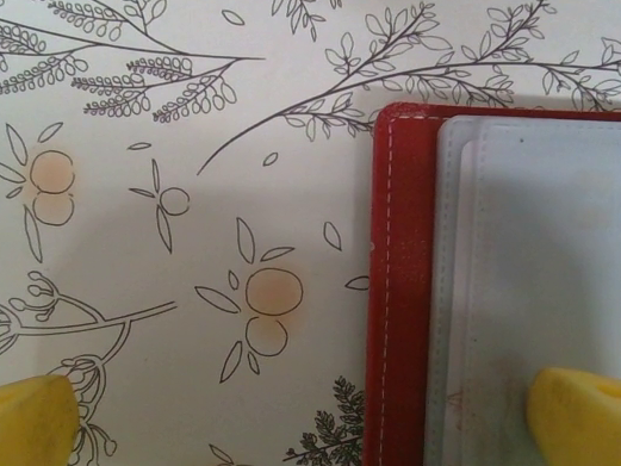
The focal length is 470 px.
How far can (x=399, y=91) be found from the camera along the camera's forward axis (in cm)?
10.5

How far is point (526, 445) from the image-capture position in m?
0.100

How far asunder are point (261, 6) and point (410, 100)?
0.040 meters

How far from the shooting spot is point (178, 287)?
0.105 metres

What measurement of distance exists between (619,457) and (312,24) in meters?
0.100

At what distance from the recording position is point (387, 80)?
105 millimetres

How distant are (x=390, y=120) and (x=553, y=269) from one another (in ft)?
0.151

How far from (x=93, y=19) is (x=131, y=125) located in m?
0.027

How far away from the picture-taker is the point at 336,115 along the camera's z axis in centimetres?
10.5

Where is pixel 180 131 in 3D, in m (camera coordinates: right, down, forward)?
(-0.030, -0.023, 0.105)

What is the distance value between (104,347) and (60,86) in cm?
6.1

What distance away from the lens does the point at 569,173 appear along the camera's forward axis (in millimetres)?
95

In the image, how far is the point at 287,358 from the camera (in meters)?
0.105

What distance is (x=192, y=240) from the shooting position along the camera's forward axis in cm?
10.5

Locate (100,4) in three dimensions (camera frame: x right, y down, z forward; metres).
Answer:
(-0.049, -0.053, 0.105)

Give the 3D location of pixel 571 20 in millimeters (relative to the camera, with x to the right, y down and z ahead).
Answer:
(59, -48, 105)

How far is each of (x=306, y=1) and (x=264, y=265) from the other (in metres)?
0.061

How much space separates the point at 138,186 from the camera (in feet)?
0.343
